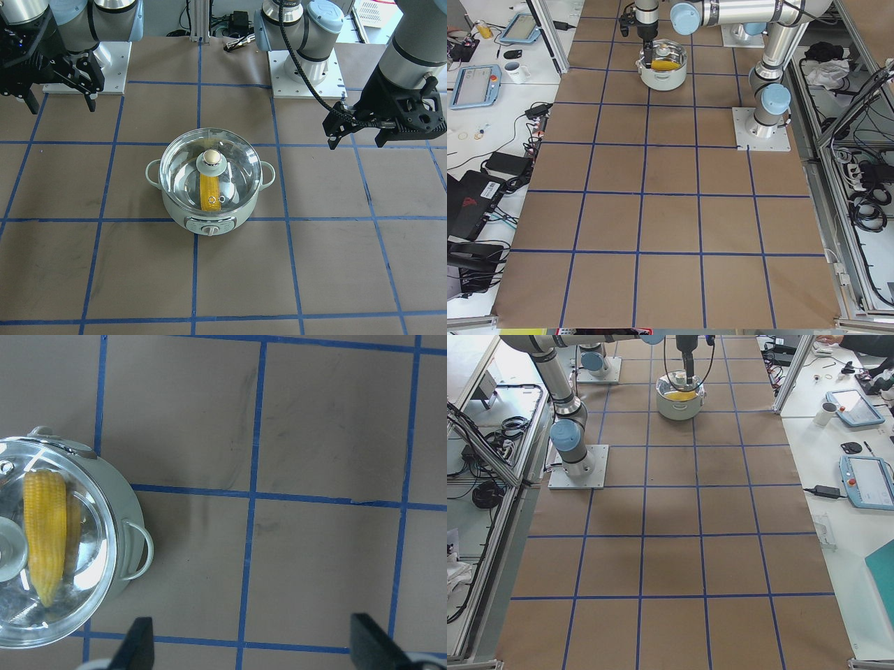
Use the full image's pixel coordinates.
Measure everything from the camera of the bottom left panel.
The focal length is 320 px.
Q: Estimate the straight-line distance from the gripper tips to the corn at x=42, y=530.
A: The gap between the jaw tips and the corn at x=42, y=530 is about 33.6 cm.
